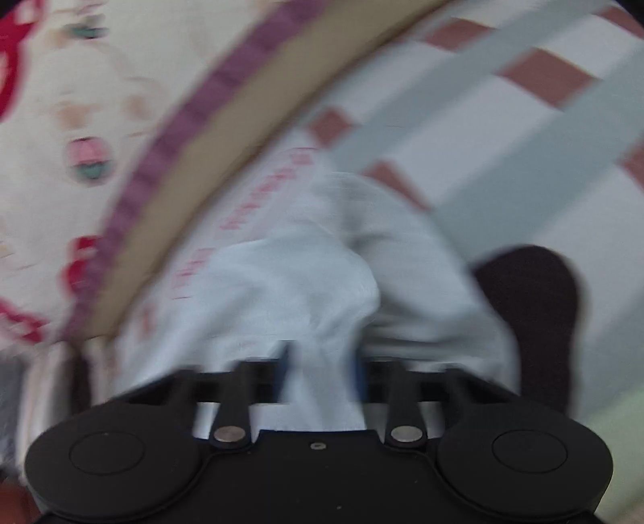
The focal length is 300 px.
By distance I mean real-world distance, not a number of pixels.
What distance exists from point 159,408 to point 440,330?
12.6 centimetres

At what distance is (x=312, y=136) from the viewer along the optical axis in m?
0.30

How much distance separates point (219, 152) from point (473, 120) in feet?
1.01

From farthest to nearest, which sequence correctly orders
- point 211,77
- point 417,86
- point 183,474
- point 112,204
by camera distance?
1. point 112,204
2. point 211,77
3. point 417,86
4. point 183,474

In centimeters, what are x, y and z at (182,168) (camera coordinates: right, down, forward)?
(-18.1, -14.9, 35.8)

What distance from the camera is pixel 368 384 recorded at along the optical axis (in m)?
0.09

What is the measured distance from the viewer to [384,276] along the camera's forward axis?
16.1 centimetres

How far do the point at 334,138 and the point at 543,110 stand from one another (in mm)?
198

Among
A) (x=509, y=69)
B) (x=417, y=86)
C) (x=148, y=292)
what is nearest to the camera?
(x=509, y=69)

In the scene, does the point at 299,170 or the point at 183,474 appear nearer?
the point at 183,474

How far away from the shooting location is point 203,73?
268 millimetres

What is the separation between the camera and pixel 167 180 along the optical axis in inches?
14.27

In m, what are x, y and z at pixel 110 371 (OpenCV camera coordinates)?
(-0.462, 0.206, 0.537)

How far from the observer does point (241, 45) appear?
25.5cm

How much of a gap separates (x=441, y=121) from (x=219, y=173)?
297mm

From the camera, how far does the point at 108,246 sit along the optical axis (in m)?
0.40

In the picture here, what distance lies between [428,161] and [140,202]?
377 millimetres

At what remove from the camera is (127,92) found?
0.817 ft

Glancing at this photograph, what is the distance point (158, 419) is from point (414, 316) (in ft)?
0.41

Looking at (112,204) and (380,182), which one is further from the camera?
(112,204)

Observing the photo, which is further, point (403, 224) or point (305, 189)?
point (305, 189)

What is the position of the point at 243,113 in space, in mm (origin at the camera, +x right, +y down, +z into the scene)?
(-92, -206, 327)

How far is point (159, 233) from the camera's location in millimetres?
425
